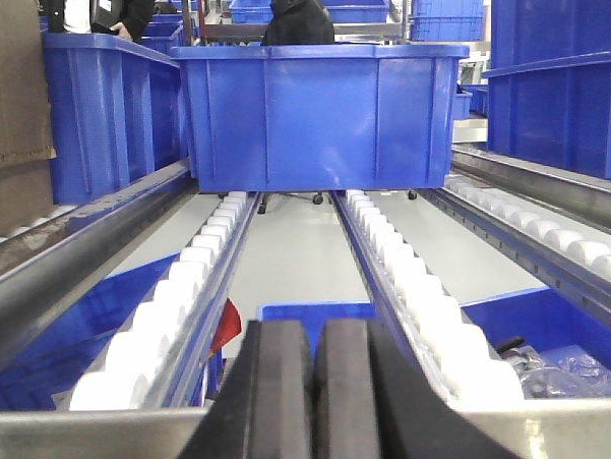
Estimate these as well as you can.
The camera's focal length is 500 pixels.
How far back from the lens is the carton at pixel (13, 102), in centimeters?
42.0 cm
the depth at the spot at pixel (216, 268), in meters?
0.381 m
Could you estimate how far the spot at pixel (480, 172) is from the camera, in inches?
31.1 in
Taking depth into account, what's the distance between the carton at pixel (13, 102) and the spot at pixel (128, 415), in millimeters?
365 mm
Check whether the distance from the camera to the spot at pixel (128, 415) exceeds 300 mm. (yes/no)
No
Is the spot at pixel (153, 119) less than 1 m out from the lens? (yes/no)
Yes
